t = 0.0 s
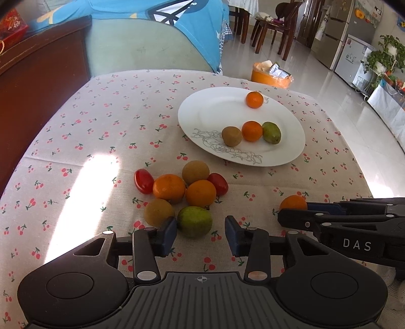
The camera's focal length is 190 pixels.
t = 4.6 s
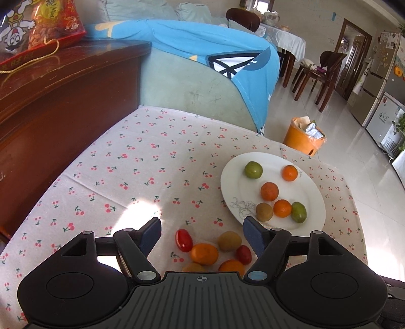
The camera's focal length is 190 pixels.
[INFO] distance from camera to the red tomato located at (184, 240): 0.222 metres
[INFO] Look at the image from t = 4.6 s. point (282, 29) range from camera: 1.731 metres
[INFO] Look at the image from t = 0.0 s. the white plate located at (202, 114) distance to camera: 0.292 metres
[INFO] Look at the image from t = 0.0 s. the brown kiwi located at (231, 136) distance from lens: 0.236 metres
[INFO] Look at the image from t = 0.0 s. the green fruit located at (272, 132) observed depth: 0.250 metres
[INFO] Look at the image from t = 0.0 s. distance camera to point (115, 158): 0.223 metres
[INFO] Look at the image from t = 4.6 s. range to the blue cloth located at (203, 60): 0.358 metres
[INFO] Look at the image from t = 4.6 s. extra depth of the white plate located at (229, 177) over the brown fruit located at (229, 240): 0.095 metres
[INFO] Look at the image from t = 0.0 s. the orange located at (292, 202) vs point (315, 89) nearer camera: the orange located at (292, 202)
